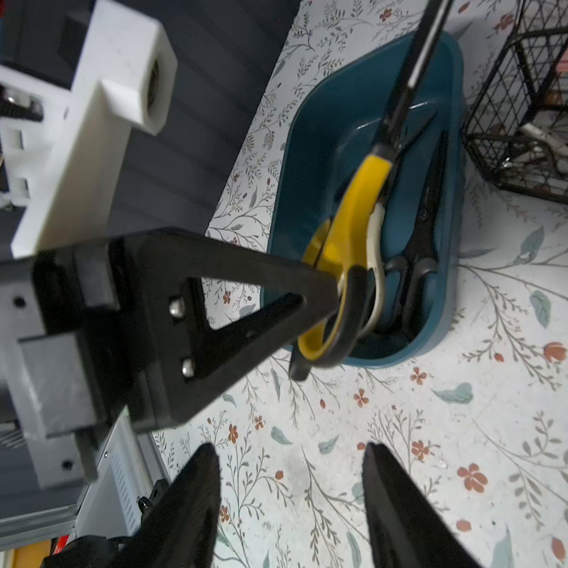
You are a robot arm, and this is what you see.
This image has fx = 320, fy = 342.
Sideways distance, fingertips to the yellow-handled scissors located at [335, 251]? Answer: right by 1.5 cm
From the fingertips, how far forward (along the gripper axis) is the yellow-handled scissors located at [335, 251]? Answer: 5.6 cm
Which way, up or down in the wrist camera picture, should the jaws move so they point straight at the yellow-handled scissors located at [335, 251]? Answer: up
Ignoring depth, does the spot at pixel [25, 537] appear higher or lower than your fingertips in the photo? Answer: lower
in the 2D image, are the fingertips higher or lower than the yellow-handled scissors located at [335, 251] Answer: lower
